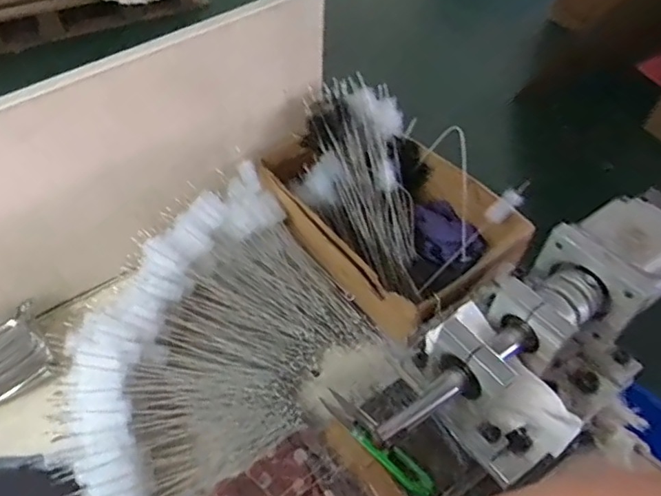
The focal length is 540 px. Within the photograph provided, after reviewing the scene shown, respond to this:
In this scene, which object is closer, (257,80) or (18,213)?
(18,213)

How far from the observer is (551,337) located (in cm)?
45.2

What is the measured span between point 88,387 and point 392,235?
0.371 meters

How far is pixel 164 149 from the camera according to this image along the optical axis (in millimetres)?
575

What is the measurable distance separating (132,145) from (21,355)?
251 mm

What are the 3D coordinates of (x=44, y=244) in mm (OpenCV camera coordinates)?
(-311, -4, 549)

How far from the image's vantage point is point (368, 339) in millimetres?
623

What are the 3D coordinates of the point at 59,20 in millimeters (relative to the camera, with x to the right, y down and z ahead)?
(-1277, -1076, 2358)

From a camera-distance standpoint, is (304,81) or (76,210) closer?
(76,210)

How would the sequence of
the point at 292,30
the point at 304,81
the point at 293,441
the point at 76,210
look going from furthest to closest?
the point at 304,81 > the point at 292,30 > the point at 76,210 > the point at 293,441

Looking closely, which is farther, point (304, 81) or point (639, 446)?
point (304, 81)

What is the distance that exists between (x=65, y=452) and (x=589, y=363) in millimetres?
480

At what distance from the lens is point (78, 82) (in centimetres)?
47.4

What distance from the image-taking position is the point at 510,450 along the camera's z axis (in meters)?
0.481

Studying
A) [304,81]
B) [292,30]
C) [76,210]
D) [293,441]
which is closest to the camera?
[293,441]

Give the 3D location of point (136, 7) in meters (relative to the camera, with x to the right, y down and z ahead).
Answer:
(-0.953, -1.184, 2.506)

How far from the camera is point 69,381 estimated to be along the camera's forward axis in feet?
1.599

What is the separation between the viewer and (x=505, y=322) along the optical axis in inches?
18.88

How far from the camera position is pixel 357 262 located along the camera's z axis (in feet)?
1.910

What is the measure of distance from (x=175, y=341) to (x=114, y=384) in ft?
0.267

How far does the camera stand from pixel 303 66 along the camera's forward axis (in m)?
0.653

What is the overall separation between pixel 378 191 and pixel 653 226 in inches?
10.67

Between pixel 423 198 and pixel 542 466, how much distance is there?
346 mm
